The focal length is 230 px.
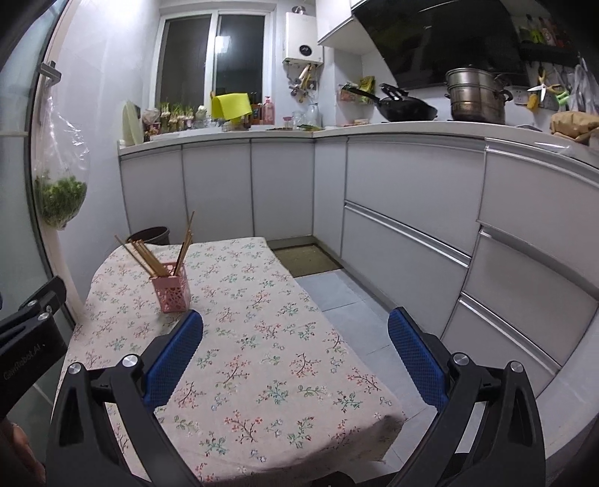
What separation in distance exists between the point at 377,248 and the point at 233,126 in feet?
4.330

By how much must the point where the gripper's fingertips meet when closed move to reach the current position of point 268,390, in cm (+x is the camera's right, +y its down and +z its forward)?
(-4.4, 18.3, 18.1)

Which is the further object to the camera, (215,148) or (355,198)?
(215,148)

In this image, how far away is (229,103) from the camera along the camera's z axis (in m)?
1.274

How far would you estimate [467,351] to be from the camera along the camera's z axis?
1.701 ft

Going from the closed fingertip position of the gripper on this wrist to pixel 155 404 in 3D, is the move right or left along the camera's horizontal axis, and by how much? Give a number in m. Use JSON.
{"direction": "left", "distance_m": 0.052}

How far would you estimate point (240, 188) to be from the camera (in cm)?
130.0

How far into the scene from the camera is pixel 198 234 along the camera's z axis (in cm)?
131.4

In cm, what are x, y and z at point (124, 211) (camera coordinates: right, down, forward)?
(-100.6, -21.9, 107.2)

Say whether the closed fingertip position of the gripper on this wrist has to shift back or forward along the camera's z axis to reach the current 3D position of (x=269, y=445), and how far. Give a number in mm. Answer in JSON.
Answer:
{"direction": "forward", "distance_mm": 90}

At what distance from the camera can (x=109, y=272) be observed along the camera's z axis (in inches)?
22.24

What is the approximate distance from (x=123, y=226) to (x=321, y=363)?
4.206 ft

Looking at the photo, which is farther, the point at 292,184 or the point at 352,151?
the point at 292,184

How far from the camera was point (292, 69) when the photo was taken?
4.933ft

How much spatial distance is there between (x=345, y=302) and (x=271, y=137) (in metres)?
0.998

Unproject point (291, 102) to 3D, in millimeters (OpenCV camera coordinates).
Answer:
(-33, -1233, 1658)

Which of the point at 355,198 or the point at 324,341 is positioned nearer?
the point at 324,341

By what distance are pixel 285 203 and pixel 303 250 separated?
33.3cm

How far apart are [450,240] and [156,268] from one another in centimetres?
76.9

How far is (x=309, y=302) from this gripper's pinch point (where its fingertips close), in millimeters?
410

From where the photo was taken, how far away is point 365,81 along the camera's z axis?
138.7cm

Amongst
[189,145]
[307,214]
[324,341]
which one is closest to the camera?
[324,341]

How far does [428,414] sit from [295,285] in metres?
0.585

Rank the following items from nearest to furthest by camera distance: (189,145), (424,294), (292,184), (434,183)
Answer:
(434,183), (424,294), (189,145), (292,184)

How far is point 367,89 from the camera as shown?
53.87 inches

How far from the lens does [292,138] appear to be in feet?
4.208

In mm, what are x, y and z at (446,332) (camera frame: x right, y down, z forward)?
(499, 274, 611)
